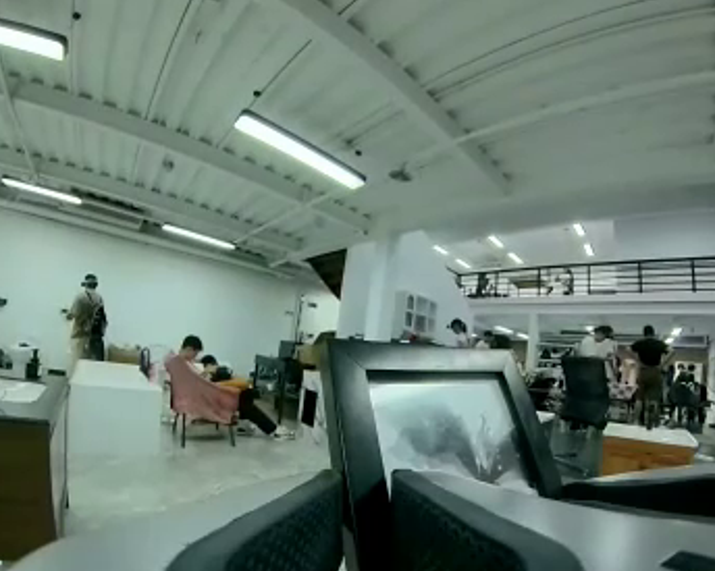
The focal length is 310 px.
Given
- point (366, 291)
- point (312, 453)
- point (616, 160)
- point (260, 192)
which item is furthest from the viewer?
point (366, 291)

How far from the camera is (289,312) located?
5.77 meters

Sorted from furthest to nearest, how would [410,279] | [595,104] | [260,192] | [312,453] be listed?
[410,279]
[260,192]
[312,453]
[595,104]

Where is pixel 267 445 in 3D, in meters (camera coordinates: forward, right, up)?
(2.908, -0.940, -1.634)

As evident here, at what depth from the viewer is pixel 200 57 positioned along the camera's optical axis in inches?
69.97

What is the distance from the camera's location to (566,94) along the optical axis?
67.12 inches

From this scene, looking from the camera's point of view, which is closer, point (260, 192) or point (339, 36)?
point (339, 36)

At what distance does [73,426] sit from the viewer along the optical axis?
1.72 m

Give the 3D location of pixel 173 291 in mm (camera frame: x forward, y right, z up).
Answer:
(4840, -3073, -54)

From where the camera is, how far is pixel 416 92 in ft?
6.14

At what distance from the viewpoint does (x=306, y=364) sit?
167.49 inches

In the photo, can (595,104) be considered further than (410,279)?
No

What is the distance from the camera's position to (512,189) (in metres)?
2.78

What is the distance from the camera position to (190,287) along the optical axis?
5.00 meters

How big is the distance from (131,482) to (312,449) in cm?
181.3

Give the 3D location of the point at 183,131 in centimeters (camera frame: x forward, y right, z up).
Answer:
(261.2, -159.8, 146.4)

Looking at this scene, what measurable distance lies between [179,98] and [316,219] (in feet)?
8.05

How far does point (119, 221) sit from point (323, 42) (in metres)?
4.34

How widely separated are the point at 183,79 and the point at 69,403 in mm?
2543

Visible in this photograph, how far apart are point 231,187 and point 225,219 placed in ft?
2.94

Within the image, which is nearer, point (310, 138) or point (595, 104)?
point (595, 104)

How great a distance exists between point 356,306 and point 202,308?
107.97 inches

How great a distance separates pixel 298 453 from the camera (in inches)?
110.27
